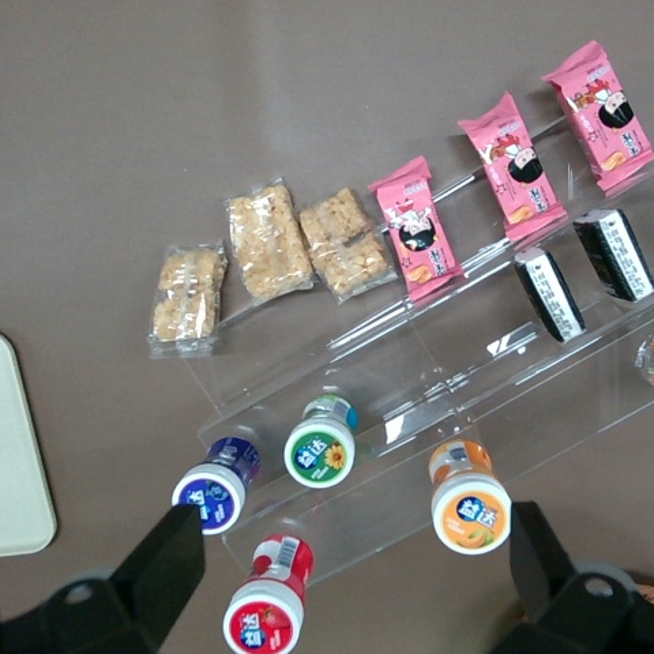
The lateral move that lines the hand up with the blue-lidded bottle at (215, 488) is 13.5 centimeters left.
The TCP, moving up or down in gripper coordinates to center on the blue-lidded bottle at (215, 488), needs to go 10.9 centimeters down.
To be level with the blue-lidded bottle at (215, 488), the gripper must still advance 25.2 centimeters.
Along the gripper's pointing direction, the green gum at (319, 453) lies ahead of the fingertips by 25.5 centimeters.
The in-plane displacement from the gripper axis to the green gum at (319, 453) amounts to 5.1 centimeters left and 8.0 centimeters down.
